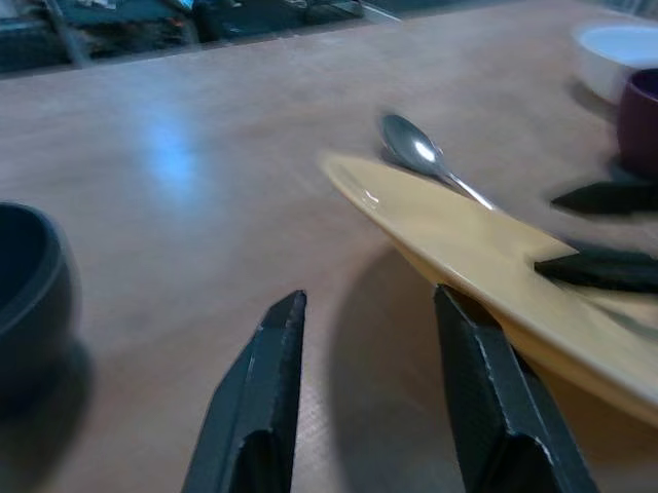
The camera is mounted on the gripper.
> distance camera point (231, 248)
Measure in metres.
0.238 m
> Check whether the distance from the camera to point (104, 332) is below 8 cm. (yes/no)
no
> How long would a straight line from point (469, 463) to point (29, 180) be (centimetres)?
33.5 cm
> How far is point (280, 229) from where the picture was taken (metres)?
0.251 m
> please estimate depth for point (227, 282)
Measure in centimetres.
21.9 cm
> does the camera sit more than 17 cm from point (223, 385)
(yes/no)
no
